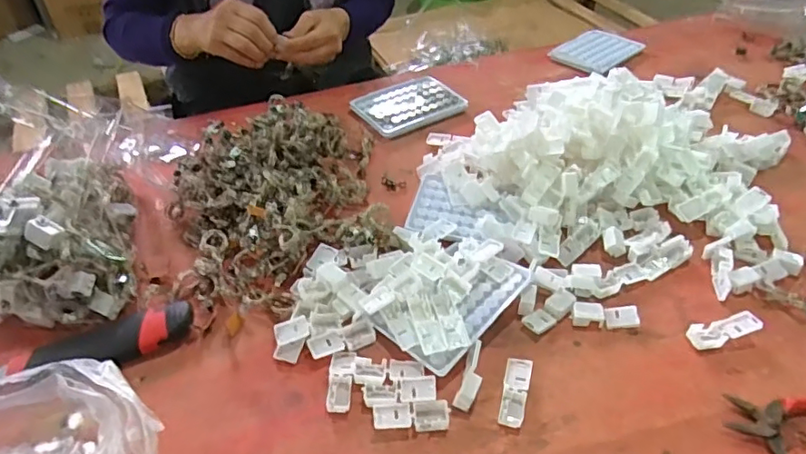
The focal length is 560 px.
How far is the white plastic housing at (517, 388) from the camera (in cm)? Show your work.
Edges: (520, 359), (508, 427)
True size ≈ 5.3 cm
Size in the image = sqrt((520 - 508)^2 + (427 - 359)^2) = 69 px
Depth = focal length * true size / size in the image = 560 * 5.3 / 69 = 43.0 cm
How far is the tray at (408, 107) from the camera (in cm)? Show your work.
Edges: (349, 105), (467, 101)
True size ≈ 15.6 cm
Size in the image = sqrt((467 - 349)^2 + (105 - 101)^2) = 118 px
Depth = focal length * true size / size in the image = 560 * 15.6 / 118 = 74.0 cm
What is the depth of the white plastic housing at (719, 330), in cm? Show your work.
Edges: (688, 340), (762, 321)
True size ≈ 6.3 cm
Size in the image = sqrt((762 - 688)^2 + (340 - 321)^2) = 76 px
Depth = focal length * true size / size in the image = 560 * 6.3 / 76 = 46.4 cm
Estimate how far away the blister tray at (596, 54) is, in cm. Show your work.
Edges: (548, 56), (645, 46)
True size ≈ 14.9 cm
Size in the image = sqrt((645 - 548)^2 + (56 - 46)^2) = 98 px
Depth = focal length * true size / size in the image = 560 * 14.9 / 98 = 85.1 cm
